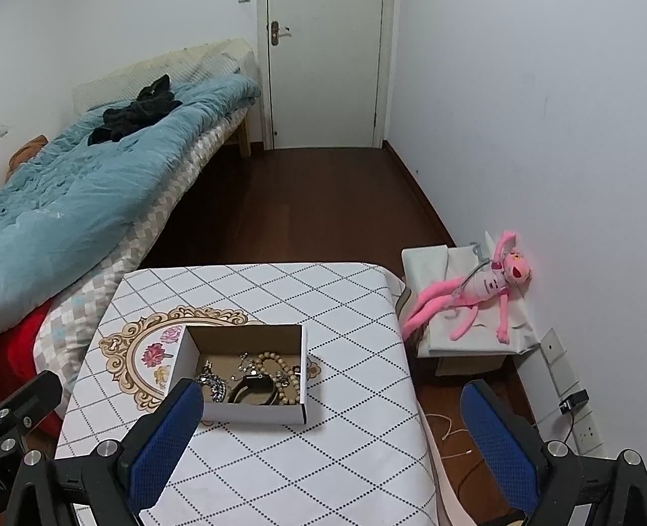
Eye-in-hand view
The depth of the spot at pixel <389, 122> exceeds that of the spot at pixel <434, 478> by 1.88 meters.
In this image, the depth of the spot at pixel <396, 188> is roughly 1.88 meters.
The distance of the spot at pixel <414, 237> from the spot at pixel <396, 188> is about 0.53 meters.
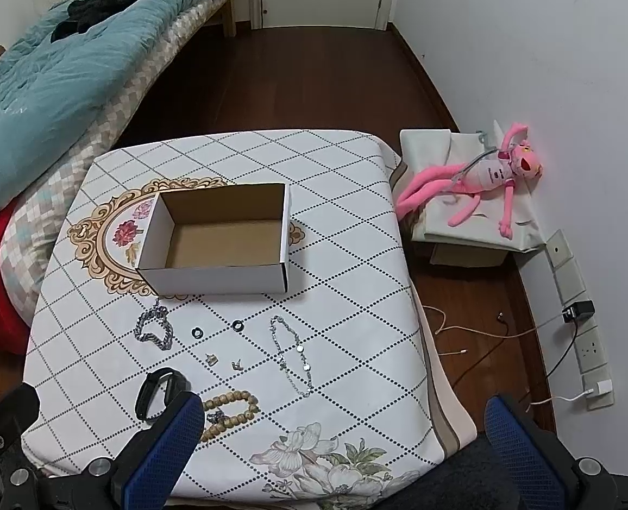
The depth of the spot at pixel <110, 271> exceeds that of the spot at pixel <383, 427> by 0.11 meters.
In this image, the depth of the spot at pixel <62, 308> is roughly 0.40 meters.
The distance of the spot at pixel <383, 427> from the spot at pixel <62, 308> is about 0.48 meters.
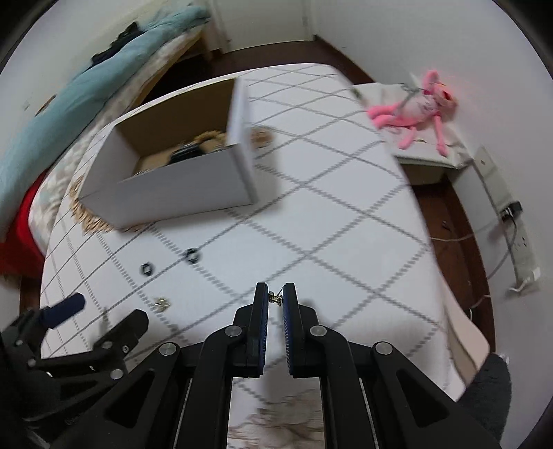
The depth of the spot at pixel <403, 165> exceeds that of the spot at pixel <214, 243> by 0.35 meters.
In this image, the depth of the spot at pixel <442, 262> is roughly 0.54 meters.
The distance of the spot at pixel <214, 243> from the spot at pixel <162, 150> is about 0.17 meters.
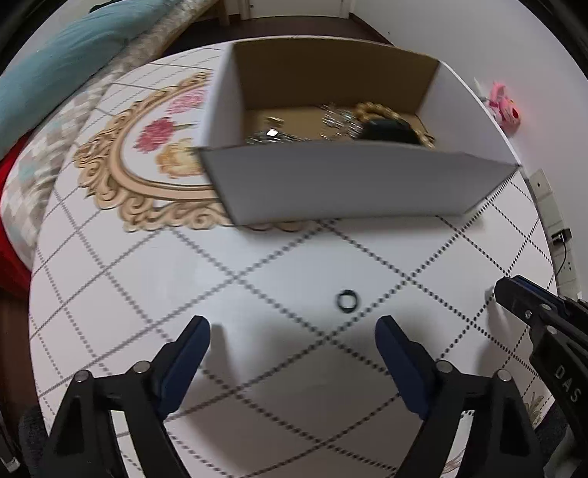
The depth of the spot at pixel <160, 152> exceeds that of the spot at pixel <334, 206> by 0.04 meters.
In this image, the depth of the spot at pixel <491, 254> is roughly 0.14 meters.
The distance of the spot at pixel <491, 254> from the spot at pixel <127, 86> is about 0.48 meters.
